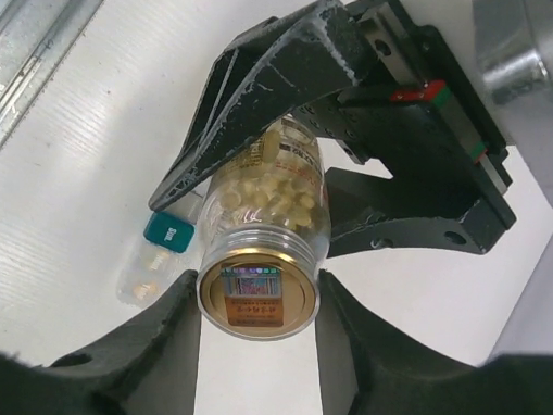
The point at (61, 199) appears at a camera distance of 34.8 cm.
The point at (178, 120) appears at a camera distance of 38.7 cm.
Of the point at (542, 24) and the point at (57, 249), the one in front from the camera's view is the point at (542, 24).
